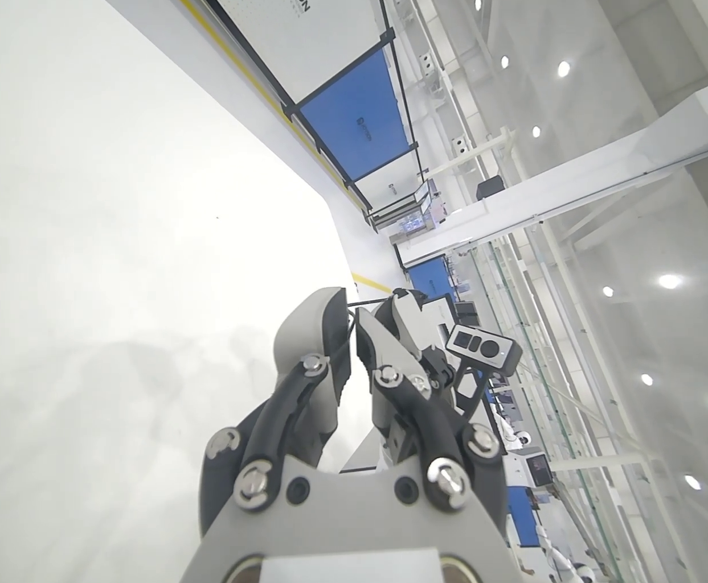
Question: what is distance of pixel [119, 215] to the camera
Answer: 21.7 centimetres.

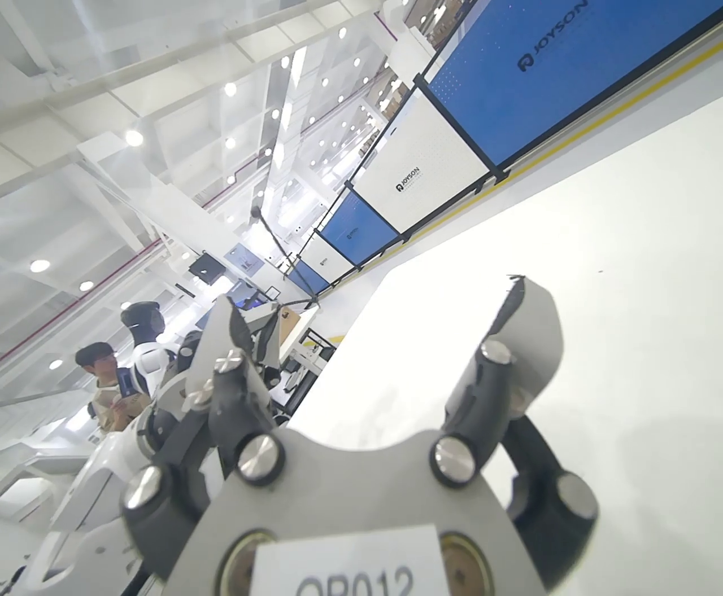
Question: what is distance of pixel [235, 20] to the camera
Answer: 505.0 centimetres.

